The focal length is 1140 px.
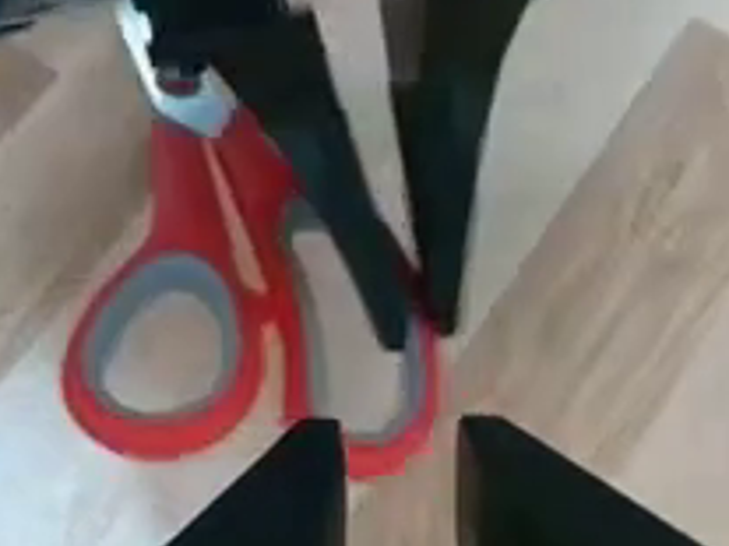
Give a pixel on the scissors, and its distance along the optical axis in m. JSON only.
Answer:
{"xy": [241, 318], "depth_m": 0.283}

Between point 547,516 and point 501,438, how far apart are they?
0.018 meters

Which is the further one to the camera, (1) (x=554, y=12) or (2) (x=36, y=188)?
(1) (x=554, y=12)

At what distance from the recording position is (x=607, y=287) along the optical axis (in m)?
0.292

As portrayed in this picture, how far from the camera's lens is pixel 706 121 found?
31.2cm

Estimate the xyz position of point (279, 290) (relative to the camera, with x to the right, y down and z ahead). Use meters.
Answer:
(-0.022, 0.004, 0.286)

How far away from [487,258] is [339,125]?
87 millimetres

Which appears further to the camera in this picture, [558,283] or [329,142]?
[558,283]

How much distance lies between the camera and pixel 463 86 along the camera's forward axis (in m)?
0.215

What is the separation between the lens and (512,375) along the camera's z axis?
0.281 meters

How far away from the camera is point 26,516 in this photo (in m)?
0.261

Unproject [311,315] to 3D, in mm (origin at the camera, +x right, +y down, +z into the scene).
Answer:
(-14, 11, 284)

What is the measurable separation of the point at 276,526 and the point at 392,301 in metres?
0.160

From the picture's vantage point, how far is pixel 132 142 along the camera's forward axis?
301 mm

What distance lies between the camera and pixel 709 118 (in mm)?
312

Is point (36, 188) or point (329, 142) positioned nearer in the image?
point (329, 142)

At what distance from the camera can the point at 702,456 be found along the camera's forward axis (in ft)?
0.904
